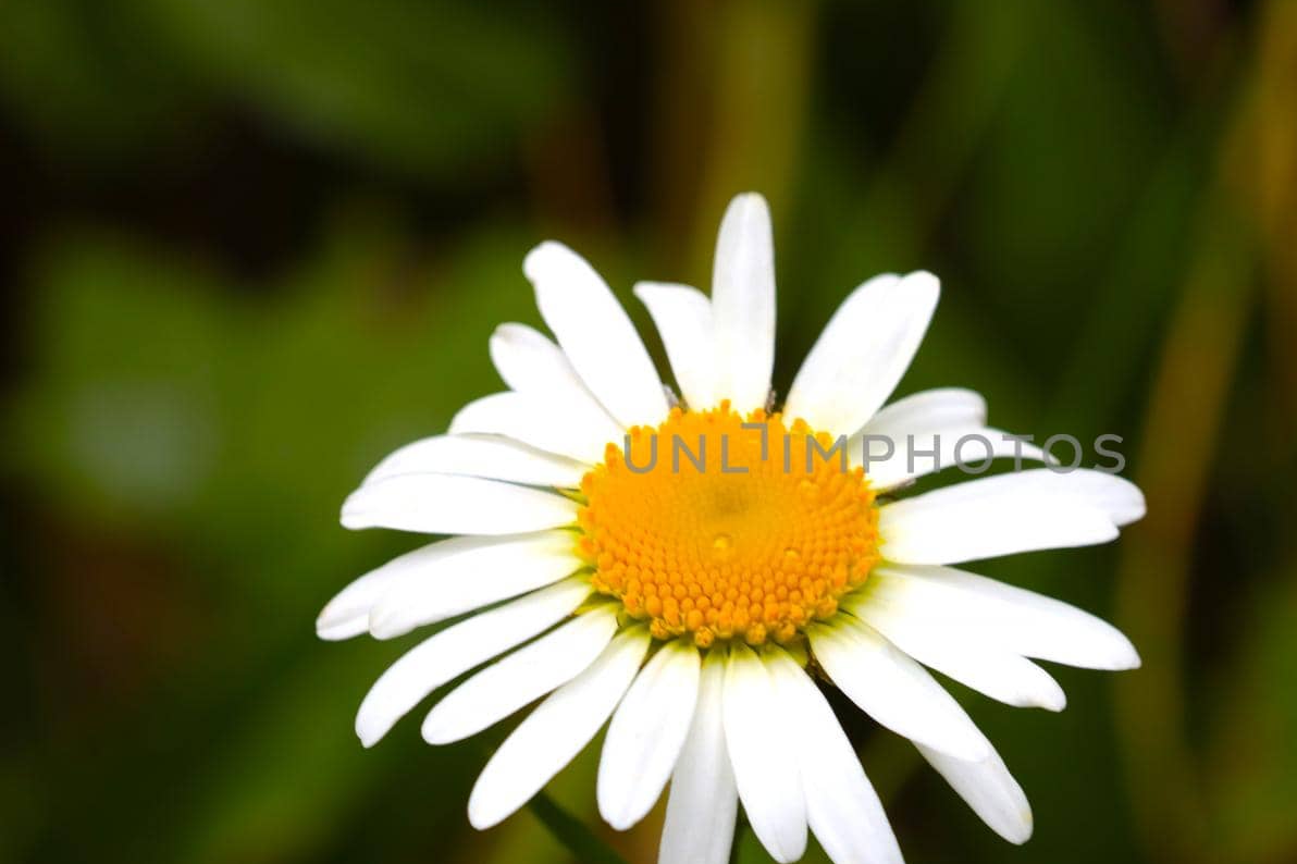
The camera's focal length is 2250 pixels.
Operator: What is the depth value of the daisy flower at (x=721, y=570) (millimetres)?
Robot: approximately 130 mm
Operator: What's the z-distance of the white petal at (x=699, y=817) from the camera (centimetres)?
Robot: approximately 12.0 cm
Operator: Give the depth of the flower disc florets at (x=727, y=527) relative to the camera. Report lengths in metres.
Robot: approximately 0.134 m
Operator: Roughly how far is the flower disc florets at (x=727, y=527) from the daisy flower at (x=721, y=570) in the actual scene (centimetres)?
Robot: approximately 0.4 cm
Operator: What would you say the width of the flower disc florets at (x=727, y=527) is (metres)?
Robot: approximately 0.018 m
